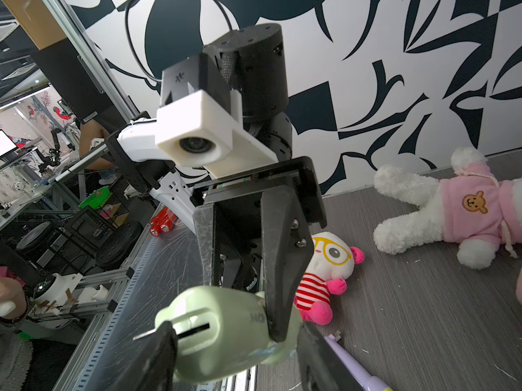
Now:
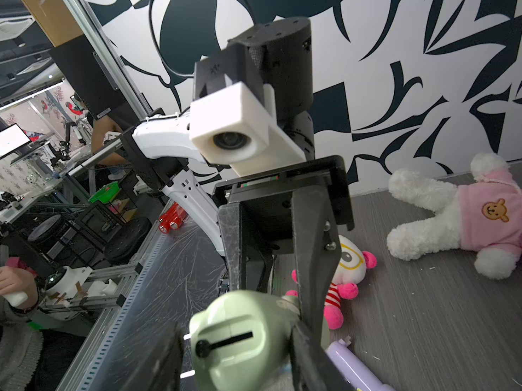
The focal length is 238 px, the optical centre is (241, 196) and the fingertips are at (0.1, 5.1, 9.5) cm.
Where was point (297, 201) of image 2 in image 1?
[266, 201]
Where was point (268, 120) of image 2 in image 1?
[233, 125]
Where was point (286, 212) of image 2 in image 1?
[258, 212]
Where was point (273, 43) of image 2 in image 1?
[245, 49]
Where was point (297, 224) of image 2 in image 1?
[265, 222]
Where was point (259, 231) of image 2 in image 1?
[236, 231]
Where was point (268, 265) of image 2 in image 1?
[246, 263]
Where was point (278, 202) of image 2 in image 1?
[251, 202]
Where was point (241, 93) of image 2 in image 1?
[201, 100]
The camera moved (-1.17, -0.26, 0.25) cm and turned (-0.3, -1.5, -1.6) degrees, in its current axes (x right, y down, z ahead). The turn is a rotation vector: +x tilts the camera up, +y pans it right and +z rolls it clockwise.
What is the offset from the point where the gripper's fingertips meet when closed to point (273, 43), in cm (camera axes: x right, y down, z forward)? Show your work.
Match in image 1: (245, 49)
Lens distortion: small, but non-square pixels can throw off triangulation
Estimated depth ≈ 17.2 cm
Right of the camera ≈ 2.4 cm
Down from the camera ≈ -10.3 cm
Offset = (right, down, depth) − fingertips = (2.4, -10.3, 17.2) − (0.1, 5.1, 9.5) = (2.3, -15.4, 7.7) cm
Is that point where the fingertips would close? no
